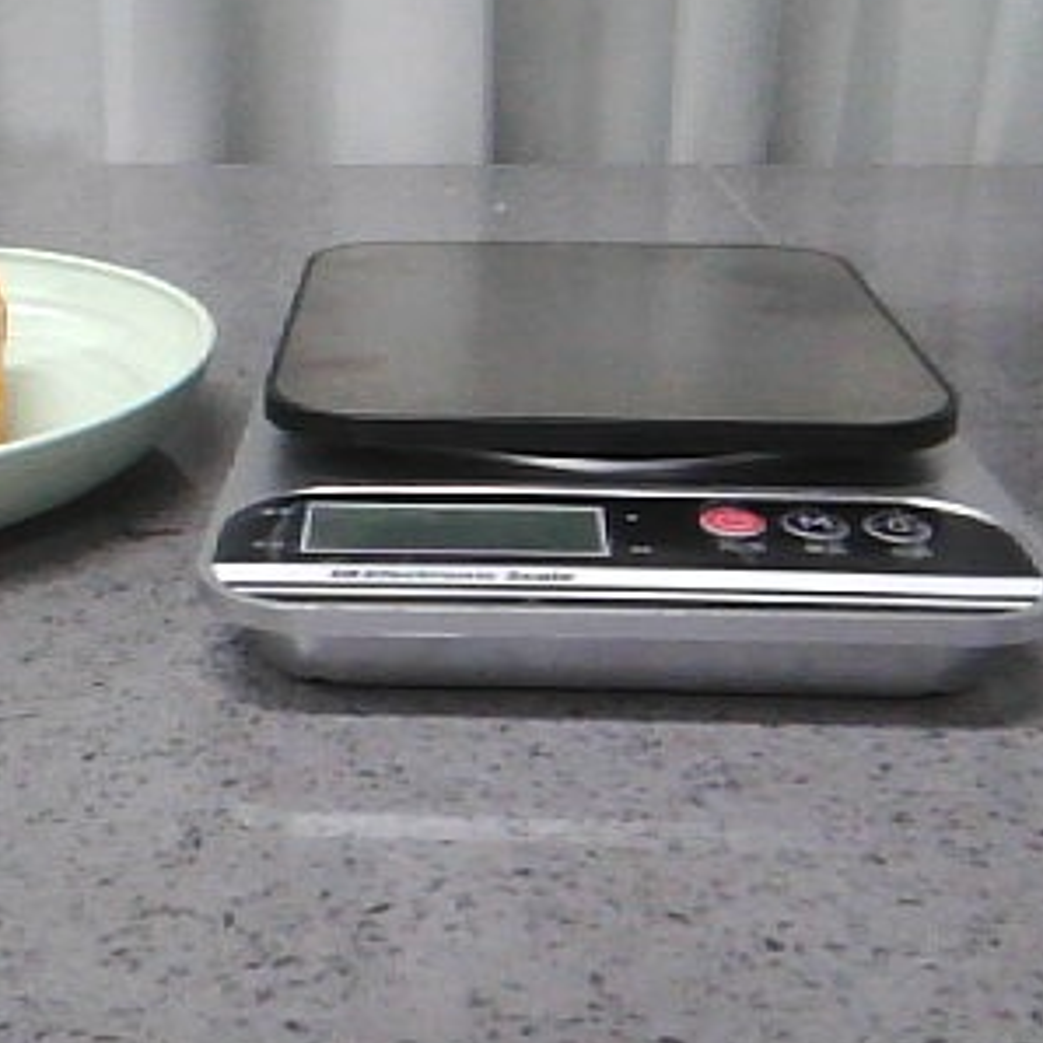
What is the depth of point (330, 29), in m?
0.776
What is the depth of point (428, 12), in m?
0.739
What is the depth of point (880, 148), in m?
0.812
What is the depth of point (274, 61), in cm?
81.9
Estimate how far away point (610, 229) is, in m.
0.838
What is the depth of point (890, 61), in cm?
80.3
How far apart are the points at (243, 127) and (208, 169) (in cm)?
5.6
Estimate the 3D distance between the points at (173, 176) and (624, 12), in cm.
22.6
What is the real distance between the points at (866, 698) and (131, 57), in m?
0.559
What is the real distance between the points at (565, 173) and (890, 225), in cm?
15.9
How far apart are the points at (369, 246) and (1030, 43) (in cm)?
30.0
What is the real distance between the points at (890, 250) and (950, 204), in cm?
3.4
